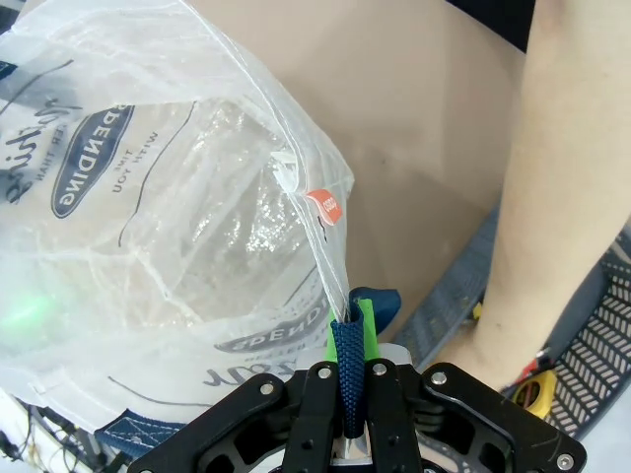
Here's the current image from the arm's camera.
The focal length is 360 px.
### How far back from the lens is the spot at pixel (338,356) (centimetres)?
11.7 centimetres from the camera.

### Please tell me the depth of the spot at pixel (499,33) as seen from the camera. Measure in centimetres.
The depth is 33.8 centimetres.

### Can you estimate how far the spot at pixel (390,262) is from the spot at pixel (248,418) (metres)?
It comes to 0.306 metres.

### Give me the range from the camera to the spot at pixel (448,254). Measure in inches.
It's about 14.8 inches away.

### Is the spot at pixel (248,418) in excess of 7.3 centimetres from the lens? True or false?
True

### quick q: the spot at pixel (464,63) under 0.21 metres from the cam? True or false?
False

